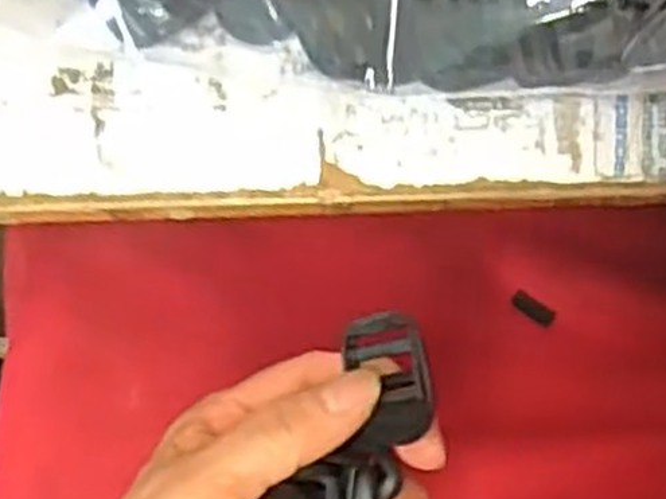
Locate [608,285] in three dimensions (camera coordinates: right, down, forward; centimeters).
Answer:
(13.0, 1.7, 45.7)

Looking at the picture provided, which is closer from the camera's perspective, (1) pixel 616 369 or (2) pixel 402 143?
(2) pixel 402 143

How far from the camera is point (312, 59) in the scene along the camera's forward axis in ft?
1.161

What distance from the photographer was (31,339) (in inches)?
17.01

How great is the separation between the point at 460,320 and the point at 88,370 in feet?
0.518

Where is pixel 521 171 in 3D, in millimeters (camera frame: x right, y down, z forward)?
(66, -28, 347)

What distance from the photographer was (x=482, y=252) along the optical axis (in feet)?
1.540

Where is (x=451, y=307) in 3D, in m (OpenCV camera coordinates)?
(0.054, 0.026, 0.456)

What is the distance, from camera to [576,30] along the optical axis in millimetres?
328

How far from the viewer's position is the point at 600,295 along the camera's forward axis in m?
0.455

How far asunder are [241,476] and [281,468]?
0.011 metres

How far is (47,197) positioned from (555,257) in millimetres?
225

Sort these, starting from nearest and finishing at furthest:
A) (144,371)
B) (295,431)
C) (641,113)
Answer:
(295,431) → (641,113) → (144,371)

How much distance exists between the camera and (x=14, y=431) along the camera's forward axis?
0.435 metres

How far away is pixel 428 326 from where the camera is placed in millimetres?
450

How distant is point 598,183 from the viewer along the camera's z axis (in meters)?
0.345

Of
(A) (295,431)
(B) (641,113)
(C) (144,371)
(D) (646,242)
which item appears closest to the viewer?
(A) (295,431)

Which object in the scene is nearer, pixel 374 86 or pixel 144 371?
pixel 374 86

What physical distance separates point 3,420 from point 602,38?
11.16 inches

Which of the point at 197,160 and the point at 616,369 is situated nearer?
the point at 197,160

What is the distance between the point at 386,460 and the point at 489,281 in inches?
6.60

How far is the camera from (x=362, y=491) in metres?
0.314

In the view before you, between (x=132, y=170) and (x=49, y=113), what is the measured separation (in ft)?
0.110
